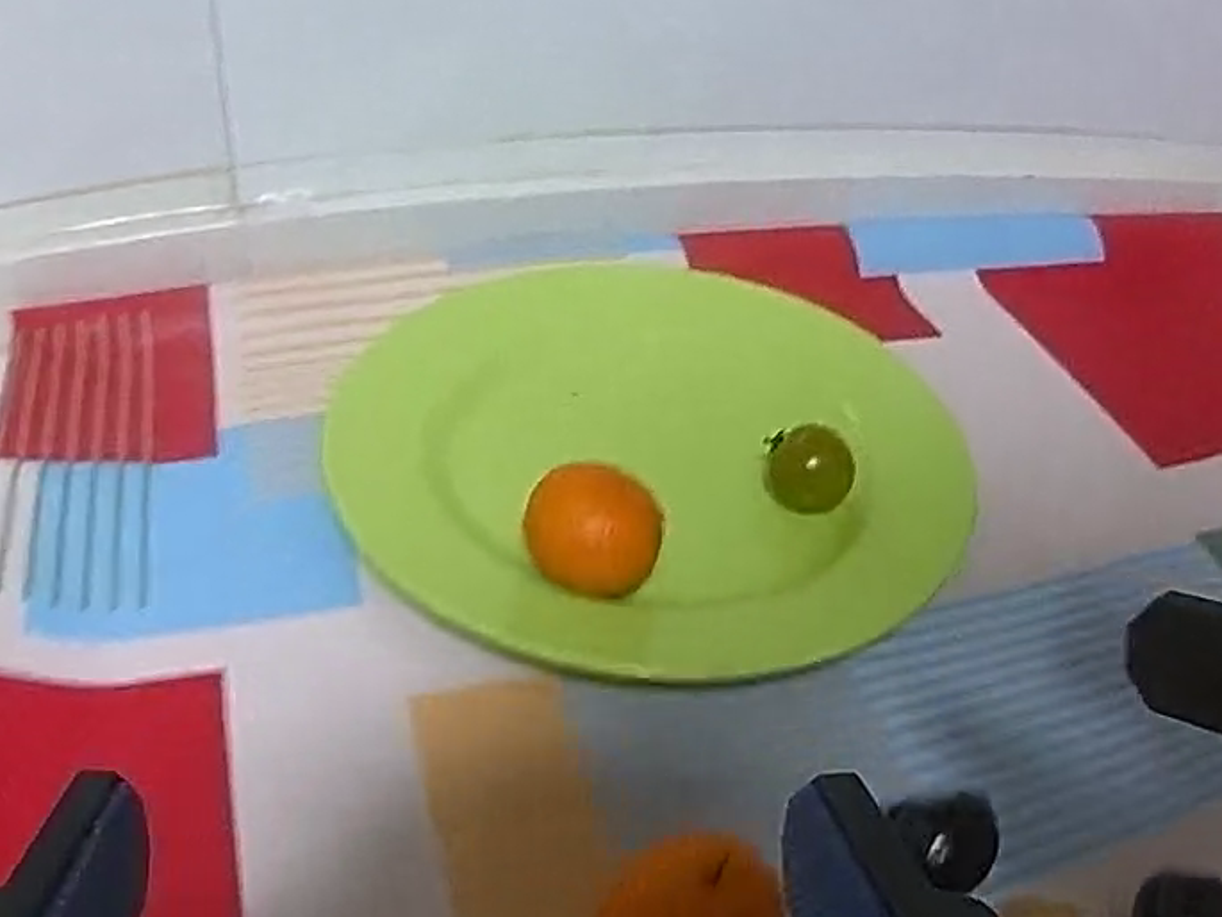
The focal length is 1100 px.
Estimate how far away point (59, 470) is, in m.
0.37
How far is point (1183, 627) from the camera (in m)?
0.14
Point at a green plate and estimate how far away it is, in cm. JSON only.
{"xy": [671, 377], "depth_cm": 40.7}
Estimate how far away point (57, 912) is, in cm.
8.7
